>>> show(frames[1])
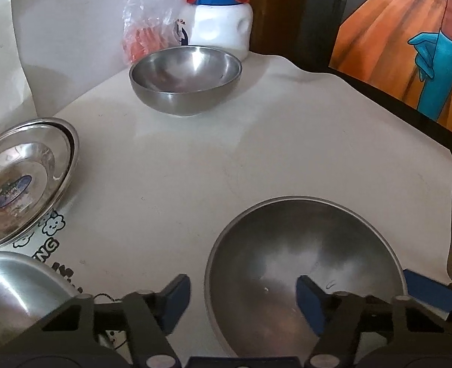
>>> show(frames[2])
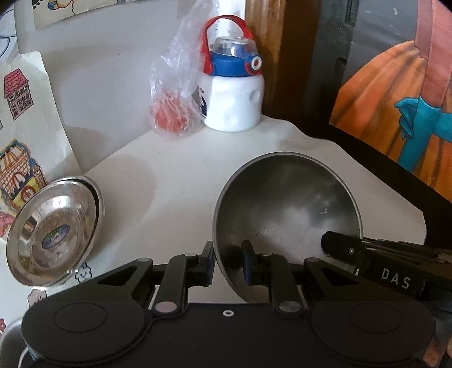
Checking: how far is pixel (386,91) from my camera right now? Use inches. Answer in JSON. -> {"estimate_in": 15.1}
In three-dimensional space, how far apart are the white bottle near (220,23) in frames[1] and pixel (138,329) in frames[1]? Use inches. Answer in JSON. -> {"estimate_in": 15.0}
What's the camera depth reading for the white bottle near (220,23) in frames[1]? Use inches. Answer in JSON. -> {"estimate_in": 13.5}
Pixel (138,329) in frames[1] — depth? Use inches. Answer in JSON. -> {"estimate_in": 2.7}
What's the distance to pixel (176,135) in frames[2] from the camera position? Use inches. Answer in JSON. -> {"estimate_in": 13.3}
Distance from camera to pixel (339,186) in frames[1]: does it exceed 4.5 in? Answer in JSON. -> {"estimate": true}
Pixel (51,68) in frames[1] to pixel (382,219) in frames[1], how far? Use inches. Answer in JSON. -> {"estimate_in": 16.7}
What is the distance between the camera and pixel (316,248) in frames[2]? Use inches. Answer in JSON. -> {"estimate_in": 6.9}
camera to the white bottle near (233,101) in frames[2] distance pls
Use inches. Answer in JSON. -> {"estimate_in": 12.1}
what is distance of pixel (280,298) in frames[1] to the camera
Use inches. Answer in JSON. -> {"estimate_in": 6.4}
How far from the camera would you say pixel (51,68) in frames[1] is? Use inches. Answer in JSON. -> {"estimate_in": 11.4}
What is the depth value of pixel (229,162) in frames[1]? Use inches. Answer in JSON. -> {"estimate_in": 10.8}
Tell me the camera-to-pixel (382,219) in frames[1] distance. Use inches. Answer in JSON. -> {"estimate_in": 9.4}
